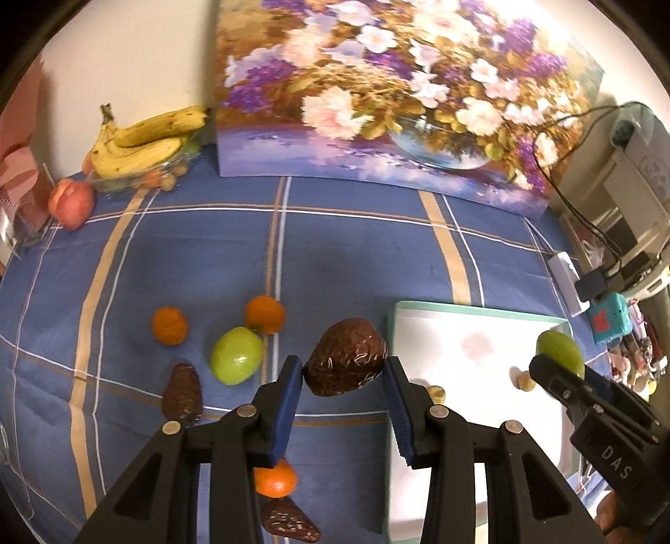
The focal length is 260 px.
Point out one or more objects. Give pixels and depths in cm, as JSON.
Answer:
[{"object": "blue checked tablecloth", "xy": [176, 260], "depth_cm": 23.9}, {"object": "dark brown wrinkled avocado", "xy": [346, 358], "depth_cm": 10.7}, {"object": "round green fruit", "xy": [237, 356], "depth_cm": 18.4}]

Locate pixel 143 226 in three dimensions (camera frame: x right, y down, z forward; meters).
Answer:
(-0.250, -0.087, 0.250)

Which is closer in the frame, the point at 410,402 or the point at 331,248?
the point at 410,402

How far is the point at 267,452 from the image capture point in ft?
0.20

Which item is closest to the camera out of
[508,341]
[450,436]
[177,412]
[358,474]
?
[450,436]

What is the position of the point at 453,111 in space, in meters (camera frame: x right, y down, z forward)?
(0.151, -0.240, 0.251)

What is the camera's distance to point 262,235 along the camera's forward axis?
0.883 feet

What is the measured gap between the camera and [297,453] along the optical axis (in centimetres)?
18.5

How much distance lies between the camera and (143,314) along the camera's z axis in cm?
20.8

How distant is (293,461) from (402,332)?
15.9 cm

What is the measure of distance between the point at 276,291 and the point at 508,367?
27.6 centimetres

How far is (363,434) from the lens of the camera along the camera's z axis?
7.91 inches

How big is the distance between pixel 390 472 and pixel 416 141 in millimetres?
375

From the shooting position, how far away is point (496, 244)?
0.33 meters

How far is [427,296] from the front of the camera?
0.870 feet

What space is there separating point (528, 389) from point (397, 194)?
12.20 inches

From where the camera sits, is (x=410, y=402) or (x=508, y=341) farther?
(x=508, y=341)

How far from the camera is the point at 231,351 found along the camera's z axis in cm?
18.4
